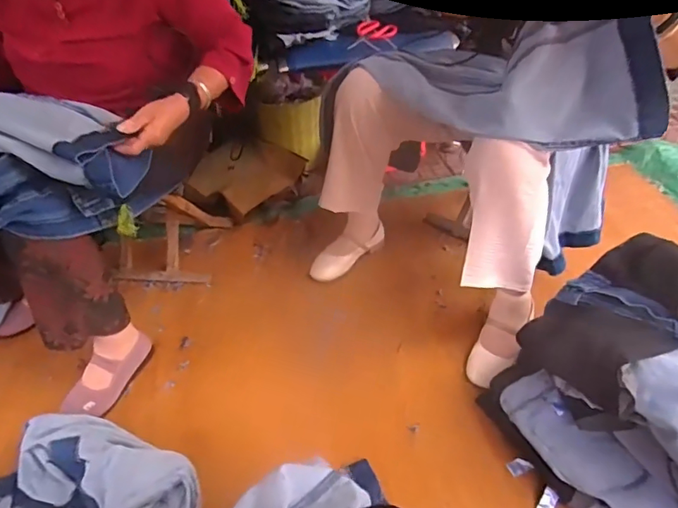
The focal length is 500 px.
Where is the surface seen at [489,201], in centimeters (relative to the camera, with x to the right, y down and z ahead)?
(25.9, -8.9, 85.5)

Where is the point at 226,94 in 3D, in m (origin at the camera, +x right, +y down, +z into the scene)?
(-0.220, -0.311, 0.970)

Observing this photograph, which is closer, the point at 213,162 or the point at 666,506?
the point at 666,506

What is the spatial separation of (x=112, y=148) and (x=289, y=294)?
1.810 ft

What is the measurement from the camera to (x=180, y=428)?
41.31 inches

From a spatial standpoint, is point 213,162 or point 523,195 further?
point 213,162

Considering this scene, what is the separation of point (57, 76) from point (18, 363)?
627 mm

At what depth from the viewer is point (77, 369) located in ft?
3.512

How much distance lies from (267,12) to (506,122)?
701 millimetres

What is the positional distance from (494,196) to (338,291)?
483 millimetres

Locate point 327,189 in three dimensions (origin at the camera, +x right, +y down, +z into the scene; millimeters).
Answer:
(-25, -143, 1107)

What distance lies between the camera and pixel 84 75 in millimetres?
936

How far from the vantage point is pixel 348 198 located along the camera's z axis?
1.112 m

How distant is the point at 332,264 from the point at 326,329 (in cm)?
17.4

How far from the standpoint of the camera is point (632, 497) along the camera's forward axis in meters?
0.767

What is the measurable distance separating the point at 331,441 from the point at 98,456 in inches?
16.88

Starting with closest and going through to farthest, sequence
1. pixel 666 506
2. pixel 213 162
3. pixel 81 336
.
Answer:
1. pixel 666 506
2. pixel 81 336
3. pixel 213 162

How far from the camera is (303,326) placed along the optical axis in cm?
116.2

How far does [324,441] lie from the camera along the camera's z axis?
101.9cm

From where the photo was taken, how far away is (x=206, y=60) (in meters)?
0.900

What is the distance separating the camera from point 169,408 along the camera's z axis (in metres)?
1.064

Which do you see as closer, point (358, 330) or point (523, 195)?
point (523, 195)

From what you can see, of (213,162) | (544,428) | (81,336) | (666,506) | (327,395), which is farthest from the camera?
(213,162)
